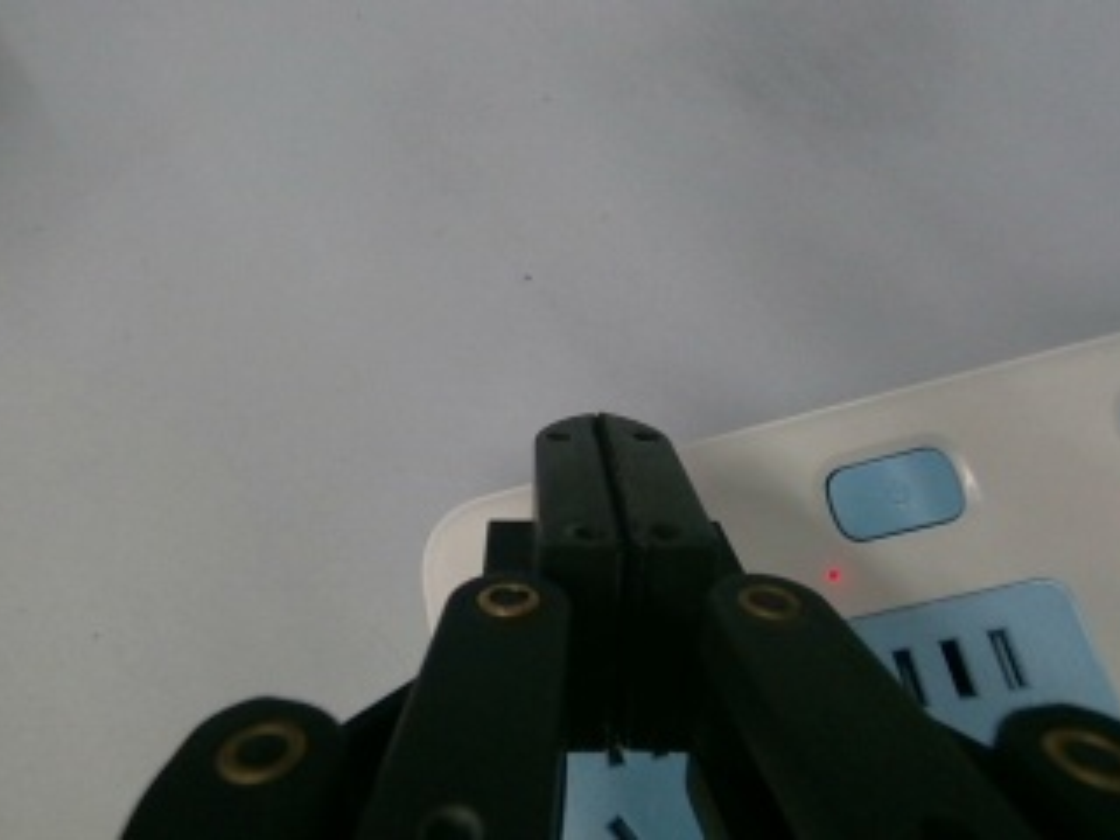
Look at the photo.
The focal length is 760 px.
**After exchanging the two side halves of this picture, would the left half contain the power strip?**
yes

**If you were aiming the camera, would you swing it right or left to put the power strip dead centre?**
right

